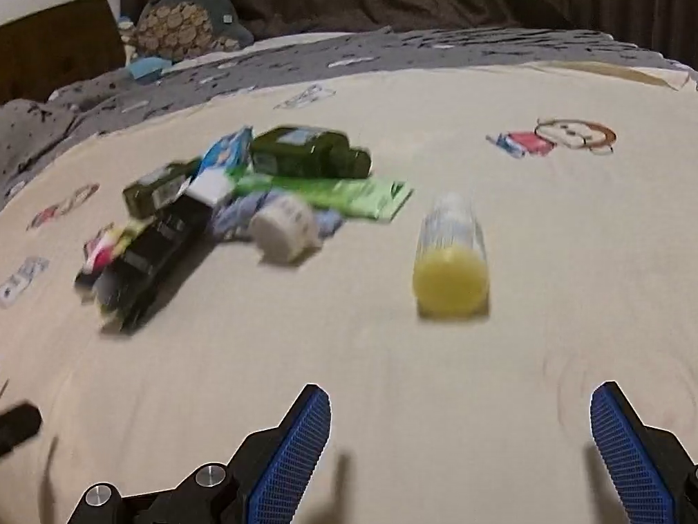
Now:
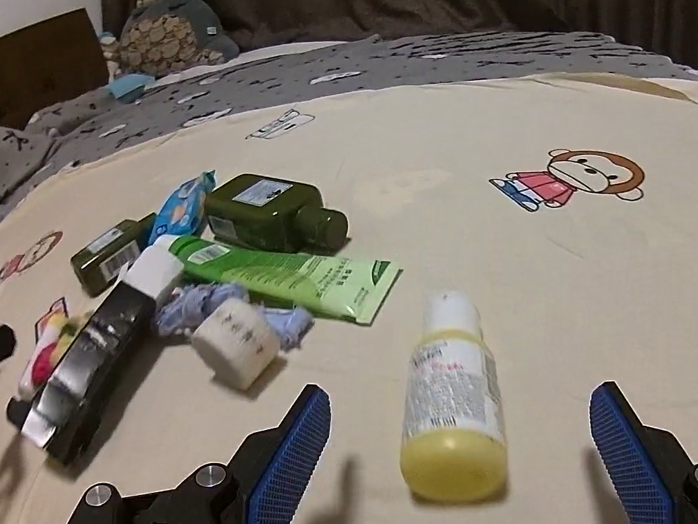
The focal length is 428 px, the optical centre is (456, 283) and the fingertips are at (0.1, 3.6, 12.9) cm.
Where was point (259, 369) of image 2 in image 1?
[301, 248]
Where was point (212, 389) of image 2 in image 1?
[259, 271]
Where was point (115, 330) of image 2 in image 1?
[178, 226]
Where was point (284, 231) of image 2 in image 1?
[319, 164]
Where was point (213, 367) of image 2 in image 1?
[264, 247]
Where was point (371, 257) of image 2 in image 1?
[390, 181]
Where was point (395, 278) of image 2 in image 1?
[409, 193]
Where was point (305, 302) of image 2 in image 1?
[338, 206]
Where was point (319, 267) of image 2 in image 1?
[348, 187]
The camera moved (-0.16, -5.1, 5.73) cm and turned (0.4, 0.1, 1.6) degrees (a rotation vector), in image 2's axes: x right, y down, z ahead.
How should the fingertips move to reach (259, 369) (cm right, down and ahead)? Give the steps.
In image 1: (301, 248)
Lens distortion: too large to triangulate
Depth ≈ 16.0 cm
Right of the camera ≈ -8.1 cm
Down from the camera ≈ 3.5 cm
From the fingertips = (right, down, depth) - fingertips = (-8.1, 3.5, 16.0) - (0.1, 3.6, 12.9) = (-8.2, -0.1, 3.1) cm
Would the fingertips close on that exact spot? no
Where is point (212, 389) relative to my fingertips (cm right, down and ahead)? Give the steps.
In image 1: (259, 271)
Lens distortion: too large to triangulate
Depth ≈ 16.3 cm
Right of the camera ≈ -10.8 cm
Down from the camera ≈ 4.7 cm
From the fingertips = (right, down, depth) - fingertips = (-10.8, 4.7, 16.3) - (0.1, 3.6, 12.9) = (-10.9, 1.1, 3.4) cm
Would the fingertips close on that exact spot? no
